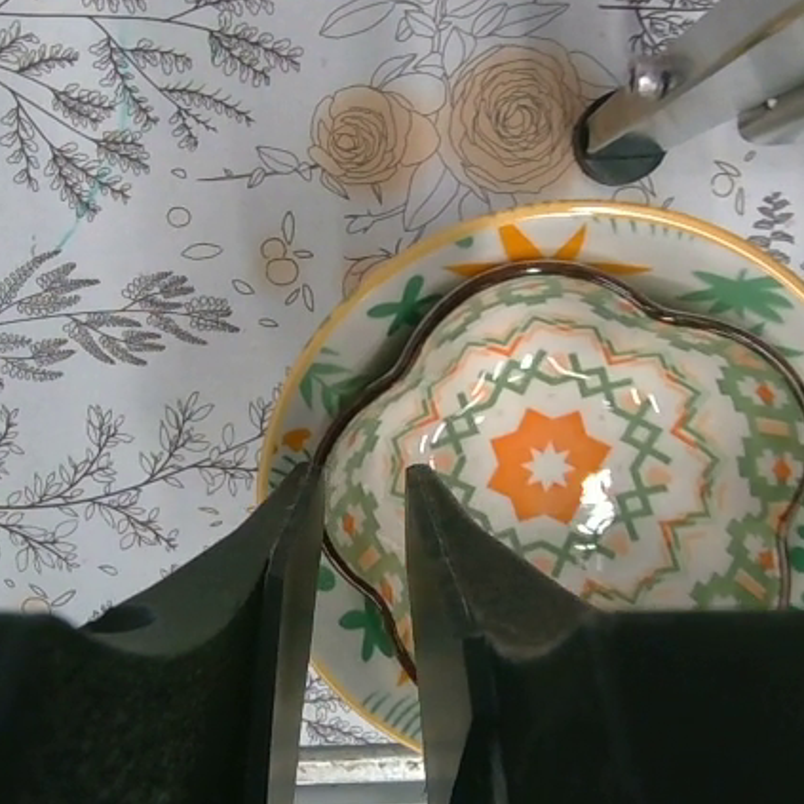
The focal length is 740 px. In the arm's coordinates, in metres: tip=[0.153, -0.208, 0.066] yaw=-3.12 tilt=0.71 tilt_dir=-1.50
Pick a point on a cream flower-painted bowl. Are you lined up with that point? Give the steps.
Cream flower-painted bowl: pixel (685, 263)
Where the gripper would land, going straight down: (363, 466)
Gap right in the picture ≈ 0.061 m
Gap up in the picture ≈ 0.045 m
Picture right, in the arm's axes = (cos(yaw), sin(yaw)) = (cos(-3.12), sin(-3.12)) = (-1.000, -0.022)
Picture up, in the arm's axes = (-sin(yaw), cos(yaw)) = (0.022, -1.000)
Move = gap right * picture right + gap up * picture up = 0.061 * (-1.000, -0.022) + 0.045 * (0.022, -1.000) = (-0.060, -0.046) m
Target = tip + move = (0.153, -0.208) + (-0.060, -0.046) = (0.093, -0.254) m
Distance to move = sqrt((-0.060)^2 + (-0.046)^2) = 0.076 m
Lined up (within 0.02 m)? 0.076 >= 0.02, so no
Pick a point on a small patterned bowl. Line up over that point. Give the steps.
Small patterned bowl: pixel (630, 440)
Where the gripper would land, going straight down: (363, 466)
Gap right in the picture ≈ 0.062 m
Gap up in the picture ≈ 0.004 m
Picture right, in the arm's axes = (cos(yaw), sin(yaw)) = (cos(-3.12), sin(-3.12)) = (-1.000, -0.022)
Picture up, in the arm's axes = (-sin(yaw), cos(yaw)) = (0.022, -1.000)
Move = gap right * picture right + gap up * picture up = 0.062 * (-1.000, -0.022) + 0.004 * (0.022, -1.000) = (-0.062, -0.005) m
Target = tip + move = (0.153, -0.208) + (-0.062, -0.005) = (0.091, -0.213) m
Distance to move = sqrt((-0.062)^2 + (-0.005)^2) = 0.062 m
Lined up to begin with (within 0.02 m)? 0.062 >= 0.02, so no
